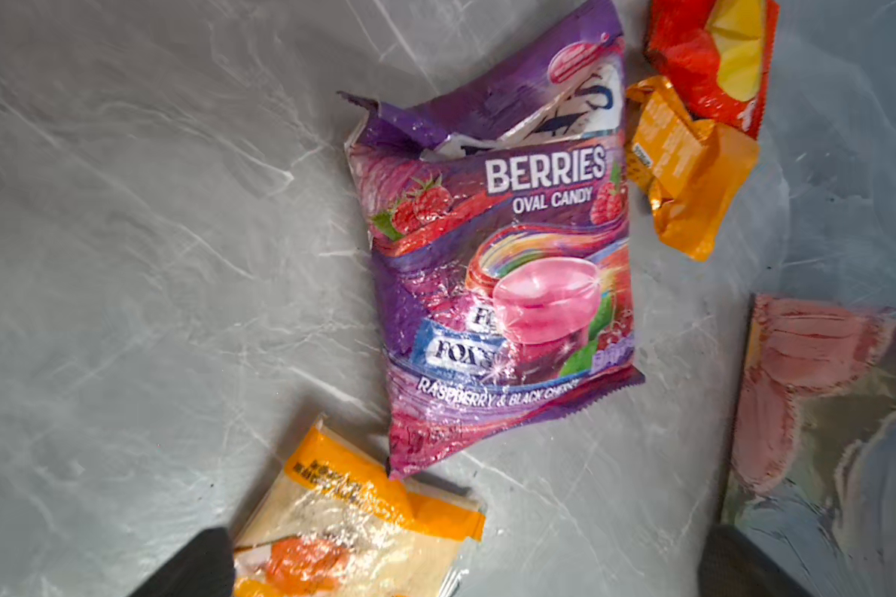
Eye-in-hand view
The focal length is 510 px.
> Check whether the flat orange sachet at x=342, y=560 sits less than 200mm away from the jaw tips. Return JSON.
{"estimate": true}
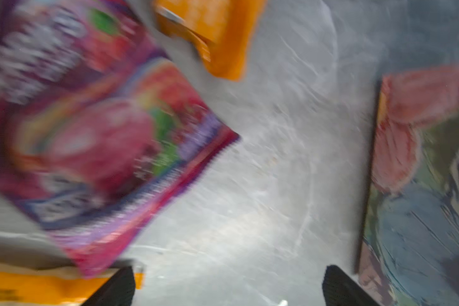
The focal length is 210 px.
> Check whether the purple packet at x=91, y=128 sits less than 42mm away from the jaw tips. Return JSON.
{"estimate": false}
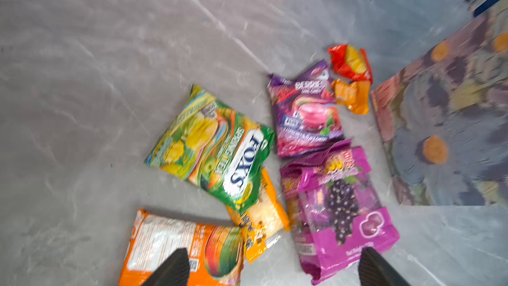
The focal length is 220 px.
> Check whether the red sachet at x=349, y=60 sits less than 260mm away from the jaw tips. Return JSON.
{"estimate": false}
